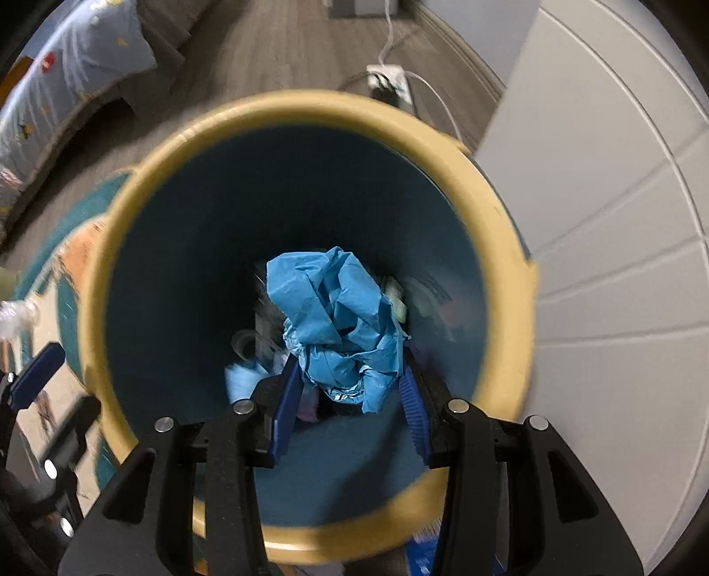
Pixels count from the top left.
proximity winner the spot at (422, 272) vs the spot at (340, 229): The spot at (422, 272)
the spot at (378, 139) camera depth: 126 millimeters
the spot at (239, 323) observed depth: 285 millimeters
the spot at (584, 320) depth from viewpoint: 162 millimeters
